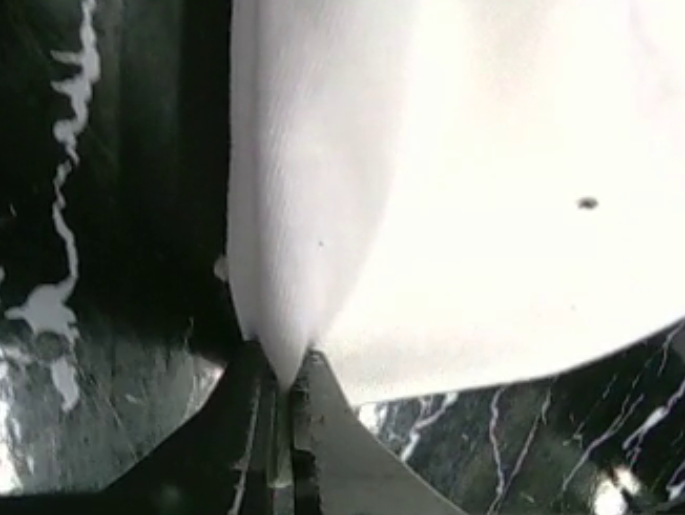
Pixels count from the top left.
[INFO] nearer of the spot at (381, 381) and the spot at (206, 347): spot at (206, 347)
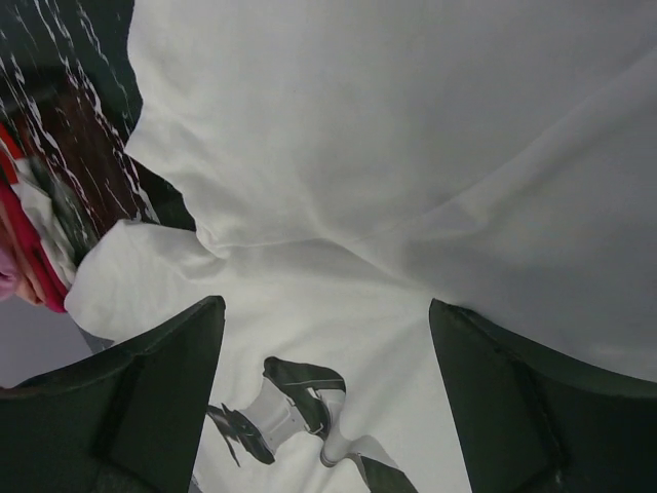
[INFO] nearer of the spot at (235, 53) and the spot at (641, 41): spot at (641, 41)
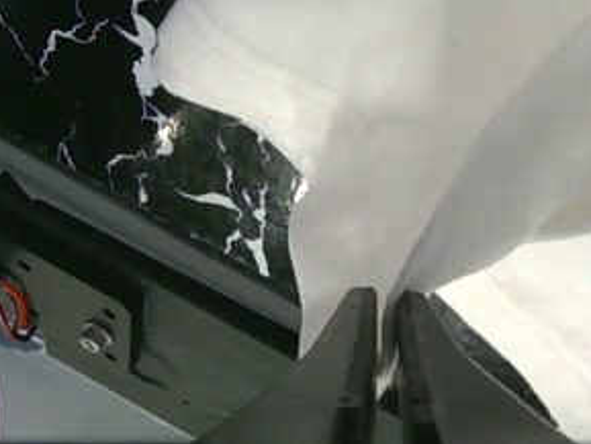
[INFO] nearer of the spot at (170, 136) and the spot at (420, 95): spot at (420, 95)
